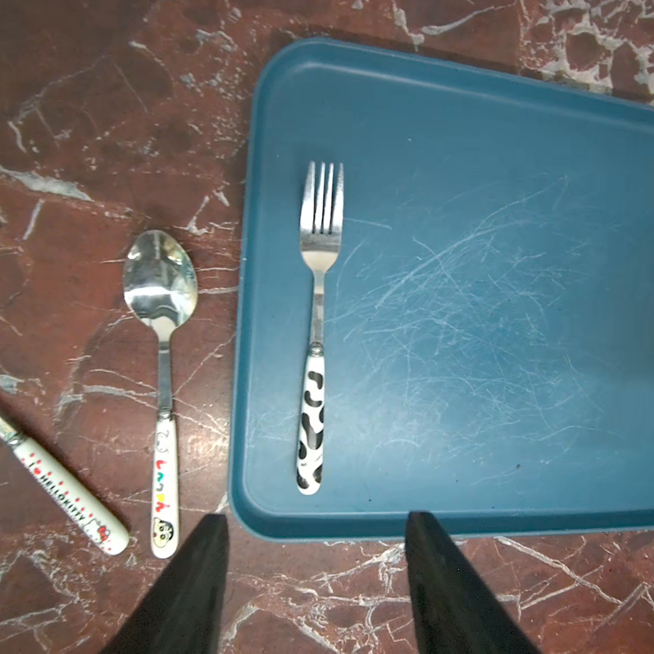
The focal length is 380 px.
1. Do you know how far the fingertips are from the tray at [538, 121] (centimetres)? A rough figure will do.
25
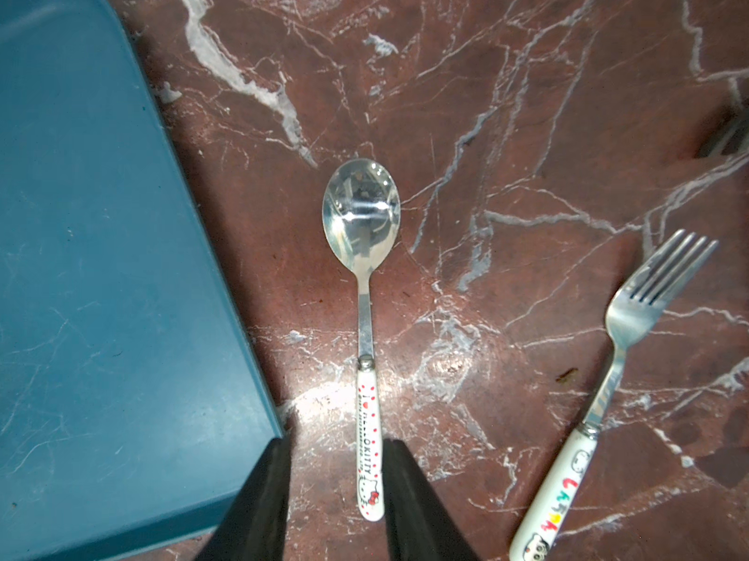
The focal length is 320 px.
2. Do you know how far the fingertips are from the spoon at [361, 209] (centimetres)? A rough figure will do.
9
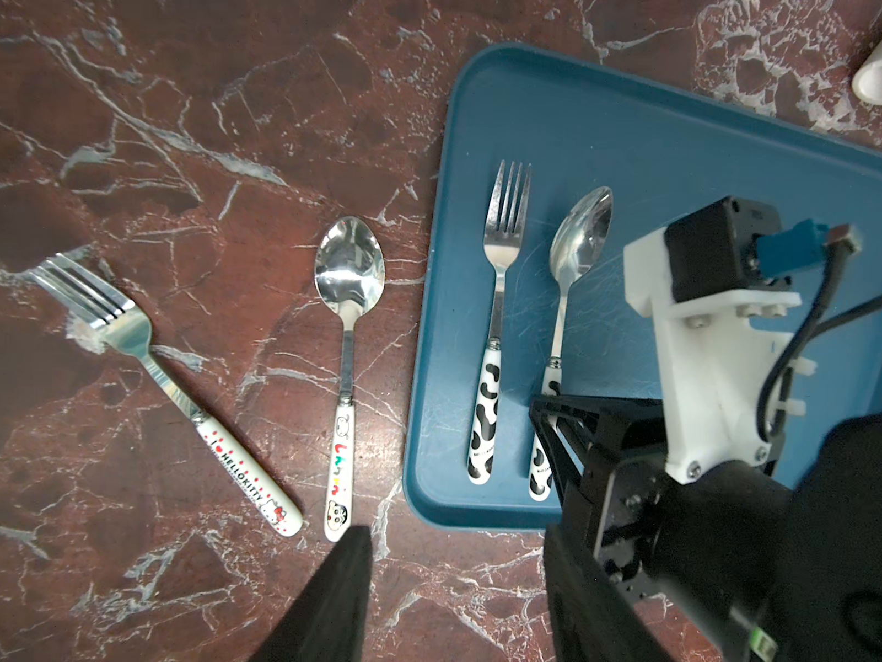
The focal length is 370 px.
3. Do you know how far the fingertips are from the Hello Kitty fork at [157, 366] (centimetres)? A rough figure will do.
19
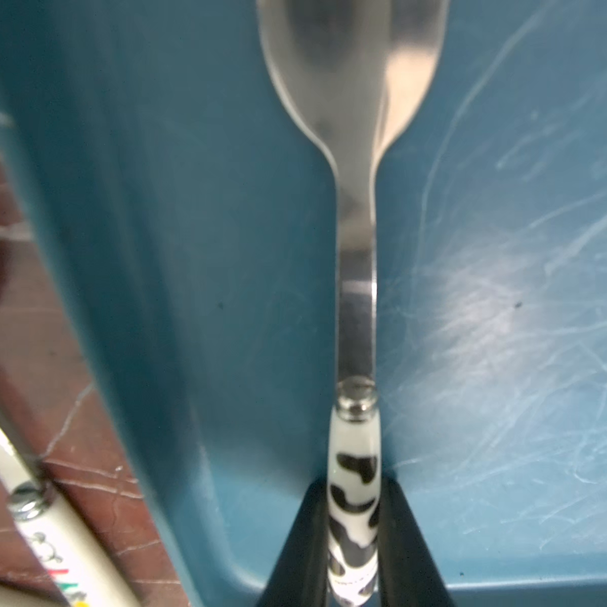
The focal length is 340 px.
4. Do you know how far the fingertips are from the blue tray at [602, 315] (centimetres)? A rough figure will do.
7
